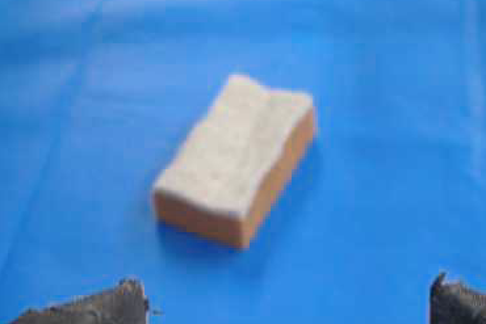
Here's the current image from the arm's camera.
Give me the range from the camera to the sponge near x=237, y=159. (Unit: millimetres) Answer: approximately 452 mm
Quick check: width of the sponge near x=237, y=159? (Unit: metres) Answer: approximately 0.061 m
